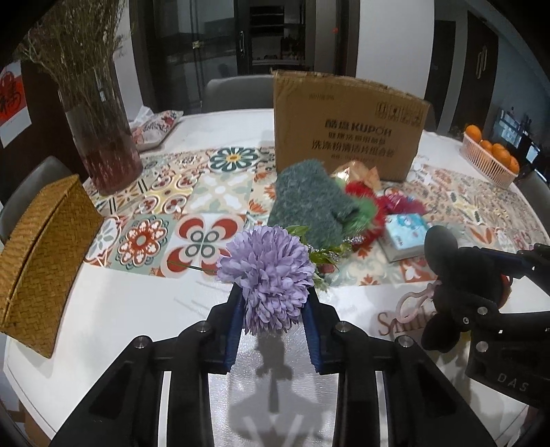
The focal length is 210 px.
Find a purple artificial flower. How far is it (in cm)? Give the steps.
Position in the image: (270, 264)
Edges: (246, 231), (292, 322)
Apparent span = √((292 - 246)² + (322 - 231)²) = 102 px
Actual span ≈ 5.3 cm
Depth = focal length · actual span / apparent span = 210 · 5.3 / 102 = 10.9 cm
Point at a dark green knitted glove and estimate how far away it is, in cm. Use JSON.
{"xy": [310, 199], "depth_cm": 21.0}
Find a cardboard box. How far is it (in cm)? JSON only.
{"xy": [335, 120], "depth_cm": 24.5}
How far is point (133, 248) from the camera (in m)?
0.235
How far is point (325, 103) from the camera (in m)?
0.228
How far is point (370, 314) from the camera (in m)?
0.178
